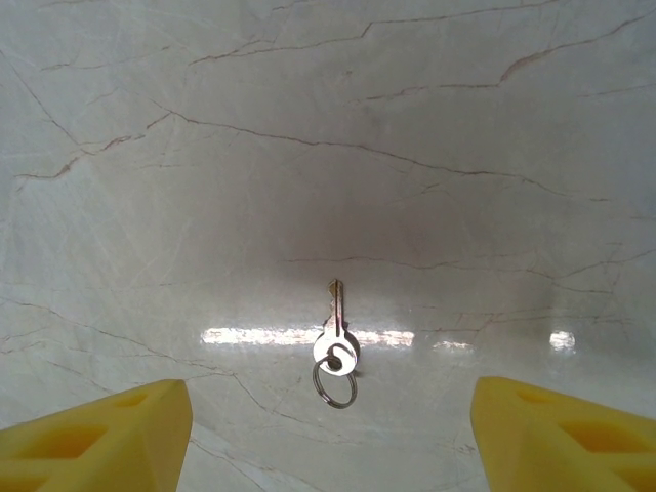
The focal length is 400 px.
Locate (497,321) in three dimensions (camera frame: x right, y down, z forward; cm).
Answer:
(4.7, 2.0, 10.8)

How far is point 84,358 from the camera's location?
15.4 centimetres

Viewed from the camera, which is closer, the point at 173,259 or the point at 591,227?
the point at 591,227

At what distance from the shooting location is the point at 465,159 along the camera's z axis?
0.100 m

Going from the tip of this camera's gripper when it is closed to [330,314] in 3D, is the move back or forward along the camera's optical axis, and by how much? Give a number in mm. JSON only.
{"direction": "forward", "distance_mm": 28}

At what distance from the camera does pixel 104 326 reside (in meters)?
0.147

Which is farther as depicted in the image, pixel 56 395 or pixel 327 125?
pixel 56 395

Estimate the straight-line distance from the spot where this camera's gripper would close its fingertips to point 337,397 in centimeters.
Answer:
3.7

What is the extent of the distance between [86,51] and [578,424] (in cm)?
15.5

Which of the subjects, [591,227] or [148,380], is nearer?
[591,227]

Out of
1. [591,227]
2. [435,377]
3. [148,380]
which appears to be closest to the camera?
[591,227]

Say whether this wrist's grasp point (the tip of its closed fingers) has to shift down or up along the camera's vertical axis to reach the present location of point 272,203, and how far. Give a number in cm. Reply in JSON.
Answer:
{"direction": "up", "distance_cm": 4.8}

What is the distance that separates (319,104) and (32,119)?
99 millimetres

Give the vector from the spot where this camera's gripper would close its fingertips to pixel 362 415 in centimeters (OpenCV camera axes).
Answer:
(1.1, 1.8, 3.4)

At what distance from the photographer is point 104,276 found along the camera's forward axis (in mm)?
141

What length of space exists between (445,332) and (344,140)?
6.0cm

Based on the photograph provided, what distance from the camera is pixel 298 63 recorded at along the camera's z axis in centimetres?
10.5

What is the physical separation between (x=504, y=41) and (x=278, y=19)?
56 millimetres

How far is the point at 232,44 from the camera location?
0.108m

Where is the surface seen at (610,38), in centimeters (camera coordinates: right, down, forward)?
(6.2, -4.5, 8.6)

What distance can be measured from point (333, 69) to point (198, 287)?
0.078 m

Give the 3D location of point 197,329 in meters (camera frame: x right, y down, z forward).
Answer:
(-0.043, 0.028, 0.136)

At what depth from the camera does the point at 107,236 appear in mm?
136

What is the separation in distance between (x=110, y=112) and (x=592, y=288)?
0.145 metres

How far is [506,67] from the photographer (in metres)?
0.092

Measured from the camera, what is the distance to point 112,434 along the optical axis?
0.068 metres

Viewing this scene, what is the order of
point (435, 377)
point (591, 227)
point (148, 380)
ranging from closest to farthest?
point (591, 227) → point (435, 377) → point (148, 380)
